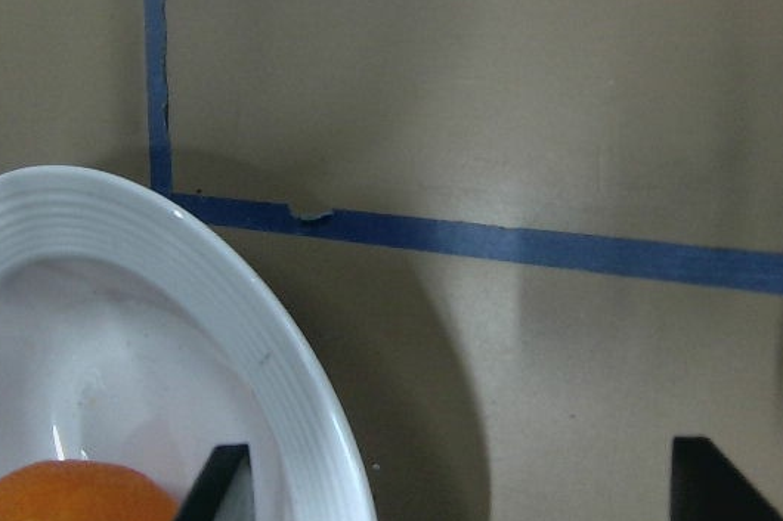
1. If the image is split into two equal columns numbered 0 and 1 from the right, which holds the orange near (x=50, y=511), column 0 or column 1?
column 1
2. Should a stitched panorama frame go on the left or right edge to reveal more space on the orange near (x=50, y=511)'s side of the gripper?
left
